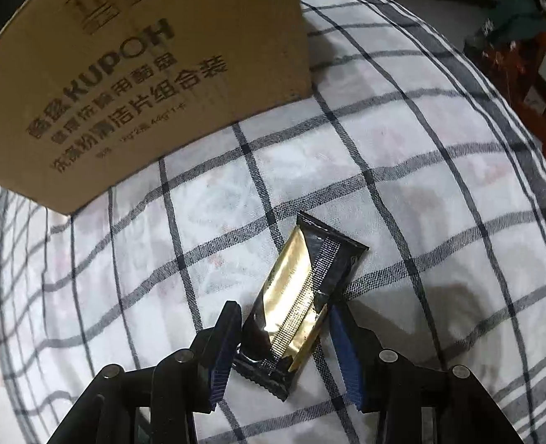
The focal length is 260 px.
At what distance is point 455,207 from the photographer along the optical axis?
0.397ft

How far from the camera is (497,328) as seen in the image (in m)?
0.10

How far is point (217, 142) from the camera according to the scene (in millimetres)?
166

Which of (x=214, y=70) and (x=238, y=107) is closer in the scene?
(x=214, y=70)

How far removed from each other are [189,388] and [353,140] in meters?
0.15

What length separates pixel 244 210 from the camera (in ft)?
0.48

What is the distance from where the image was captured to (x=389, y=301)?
0.12 metres

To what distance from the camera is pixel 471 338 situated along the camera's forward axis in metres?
0.10

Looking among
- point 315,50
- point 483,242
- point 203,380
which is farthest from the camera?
point 315,50

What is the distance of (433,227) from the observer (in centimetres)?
12.1

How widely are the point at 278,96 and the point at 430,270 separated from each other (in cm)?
13.8

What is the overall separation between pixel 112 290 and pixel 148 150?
3.95 inches

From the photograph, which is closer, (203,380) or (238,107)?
(203,380)

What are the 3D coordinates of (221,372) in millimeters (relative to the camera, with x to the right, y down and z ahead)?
(-18, 51, 76)

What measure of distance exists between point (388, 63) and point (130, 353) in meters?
0.28

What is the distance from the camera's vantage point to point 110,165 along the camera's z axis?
0.504 feet

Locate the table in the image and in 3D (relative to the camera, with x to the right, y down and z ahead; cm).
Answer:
(426, 201), at (8.6, -1.3, 12.6)

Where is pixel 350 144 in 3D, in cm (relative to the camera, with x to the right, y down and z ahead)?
(4.6, -4.7, 14.5)
